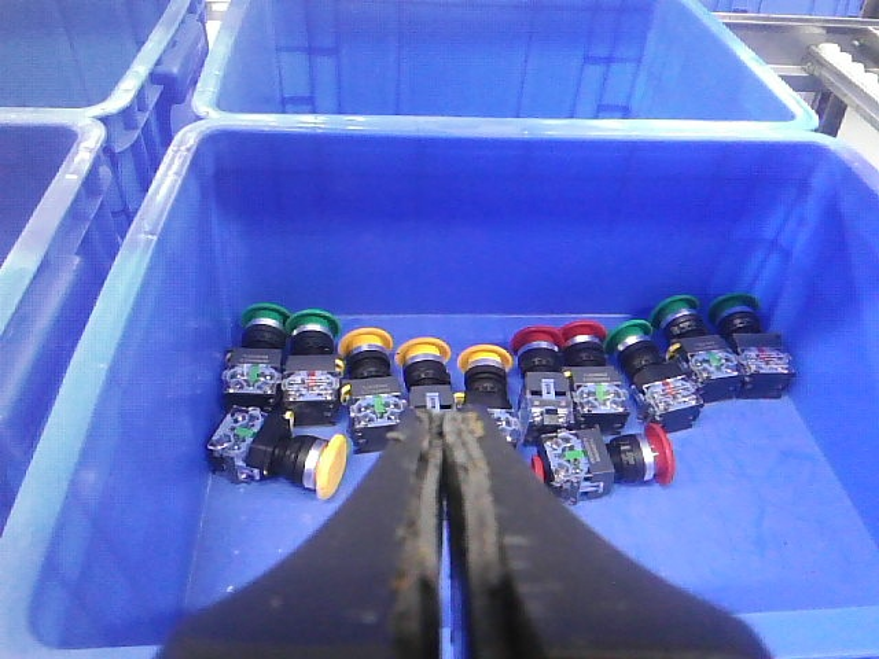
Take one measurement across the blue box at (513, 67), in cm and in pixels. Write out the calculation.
Real span: about 42.7 cm
Edges: (205, 67), (767, 67)
Apparent span = 767 - 205 = 562 px
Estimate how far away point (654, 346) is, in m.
0.477
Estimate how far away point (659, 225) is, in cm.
48.1
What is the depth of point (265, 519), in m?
0.387
